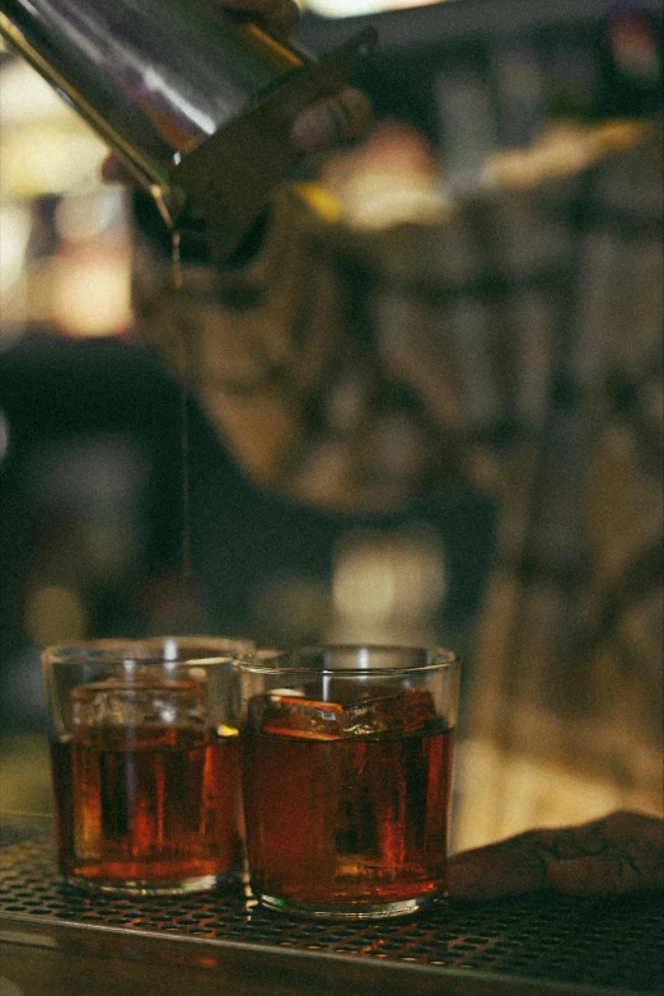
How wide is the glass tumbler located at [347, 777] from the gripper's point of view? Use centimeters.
7.6 centimeters
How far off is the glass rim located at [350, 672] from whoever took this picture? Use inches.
27.7 inches
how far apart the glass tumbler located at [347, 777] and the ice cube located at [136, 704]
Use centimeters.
9.3 centimeters
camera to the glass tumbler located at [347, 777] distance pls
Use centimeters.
70.6 centimeters
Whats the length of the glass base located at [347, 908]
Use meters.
0.067 meters
